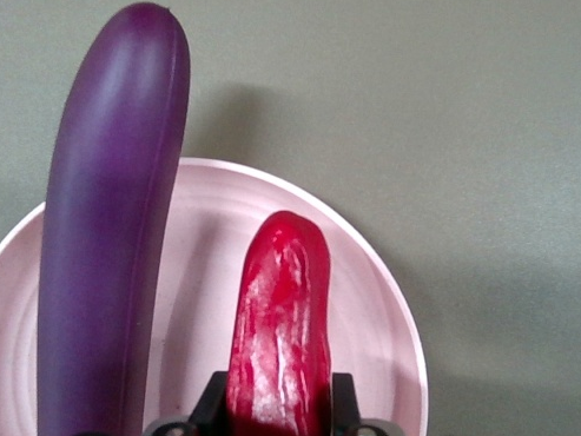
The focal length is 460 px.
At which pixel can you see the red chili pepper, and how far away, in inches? [279, 345], 5 inches
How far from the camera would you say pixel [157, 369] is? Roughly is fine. 8 inches
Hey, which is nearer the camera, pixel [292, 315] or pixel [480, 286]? pixel [292, 315]
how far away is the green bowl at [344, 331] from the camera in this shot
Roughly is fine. not found
